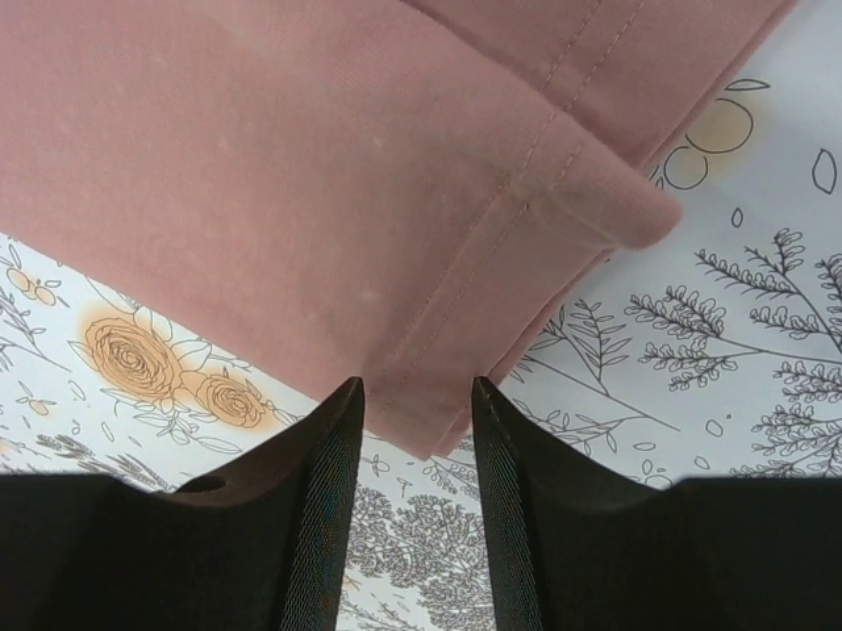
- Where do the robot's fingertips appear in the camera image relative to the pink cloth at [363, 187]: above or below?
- Below.
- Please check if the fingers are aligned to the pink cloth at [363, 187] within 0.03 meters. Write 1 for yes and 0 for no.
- 0
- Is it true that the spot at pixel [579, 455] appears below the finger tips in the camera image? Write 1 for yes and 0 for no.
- 1.
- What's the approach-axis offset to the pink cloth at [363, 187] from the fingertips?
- Approx. 1.0 inches.
